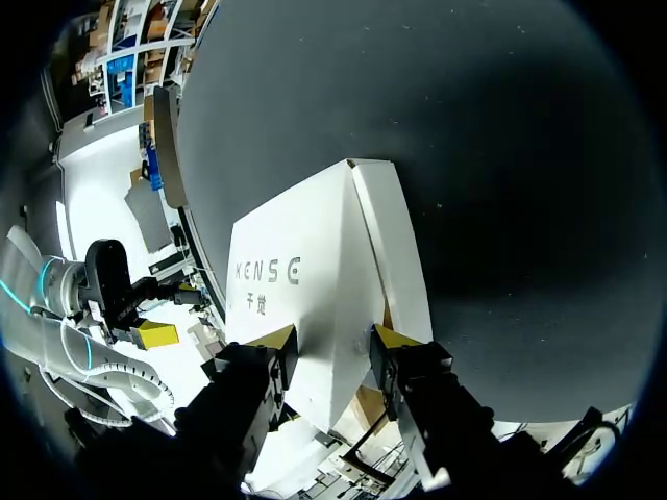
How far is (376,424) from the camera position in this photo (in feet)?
3.418

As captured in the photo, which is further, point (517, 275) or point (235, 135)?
point (235, 135)

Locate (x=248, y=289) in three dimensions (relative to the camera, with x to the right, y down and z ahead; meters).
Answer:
(-0.080, 0.035, 0.189)

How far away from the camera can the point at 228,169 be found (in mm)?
291

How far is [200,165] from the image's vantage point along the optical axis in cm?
39.7

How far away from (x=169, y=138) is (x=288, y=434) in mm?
4868

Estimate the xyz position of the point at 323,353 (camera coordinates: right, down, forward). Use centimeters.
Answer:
(-0.6, 5.4, 10.7)

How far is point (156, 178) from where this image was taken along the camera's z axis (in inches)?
58.39

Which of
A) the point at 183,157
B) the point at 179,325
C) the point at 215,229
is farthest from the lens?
the point at 179,325

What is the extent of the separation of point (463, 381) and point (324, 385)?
0.127 meters

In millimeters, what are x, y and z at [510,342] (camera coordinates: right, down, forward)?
(117, 62, 103)

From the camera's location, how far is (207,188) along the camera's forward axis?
39.6 cm

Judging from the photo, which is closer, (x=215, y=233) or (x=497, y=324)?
(x=497, y=324)

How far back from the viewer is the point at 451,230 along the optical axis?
0.115 m

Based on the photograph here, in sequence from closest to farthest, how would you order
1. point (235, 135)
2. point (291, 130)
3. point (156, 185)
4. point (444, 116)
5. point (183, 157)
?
point (444, 116)
point (291, 130)
point (235, 135)
point (183, 157)
point (156, 185)

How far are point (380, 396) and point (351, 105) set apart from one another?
1489 millimetres

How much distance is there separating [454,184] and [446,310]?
0.084 m

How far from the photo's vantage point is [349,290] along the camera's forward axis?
109 millimetres

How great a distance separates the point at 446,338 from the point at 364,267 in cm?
9.3

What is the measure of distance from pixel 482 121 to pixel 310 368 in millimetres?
163

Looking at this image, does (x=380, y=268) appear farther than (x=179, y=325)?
No

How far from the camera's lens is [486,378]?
12.3 centimetres

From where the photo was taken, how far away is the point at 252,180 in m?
0.249
